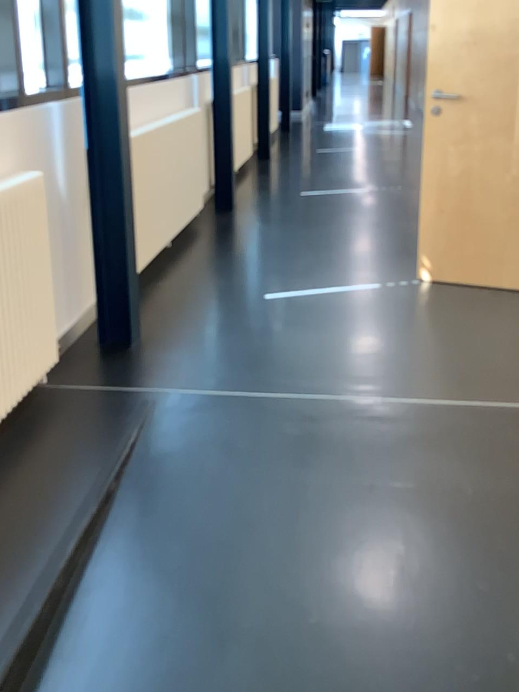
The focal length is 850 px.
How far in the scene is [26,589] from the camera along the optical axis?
7.12 feet

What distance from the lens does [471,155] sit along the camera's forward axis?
4.48 metres

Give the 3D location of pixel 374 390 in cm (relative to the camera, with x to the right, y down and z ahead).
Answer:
(45, 18, 335)

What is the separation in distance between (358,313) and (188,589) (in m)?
2.18

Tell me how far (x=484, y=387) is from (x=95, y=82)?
203cm

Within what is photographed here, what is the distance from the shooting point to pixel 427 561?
7.80ft

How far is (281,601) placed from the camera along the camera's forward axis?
2.25 meters

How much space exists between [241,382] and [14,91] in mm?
1495

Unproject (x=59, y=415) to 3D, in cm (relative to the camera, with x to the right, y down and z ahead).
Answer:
(-72, 25, 311)

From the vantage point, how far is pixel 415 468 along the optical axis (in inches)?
111

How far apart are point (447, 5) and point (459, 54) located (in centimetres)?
26

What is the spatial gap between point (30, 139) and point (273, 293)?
1.71m

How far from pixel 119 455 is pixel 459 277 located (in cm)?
255

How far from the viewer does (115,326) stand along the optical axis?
373 centimetres

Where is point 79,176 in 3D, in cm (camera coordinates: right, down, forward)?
(-79, -74, 367)

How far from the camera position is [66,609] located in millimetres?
2227

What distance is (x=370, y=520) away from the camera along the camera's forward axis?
8.36 feet

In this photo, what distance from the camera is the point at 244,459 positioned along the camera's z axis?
2.87m
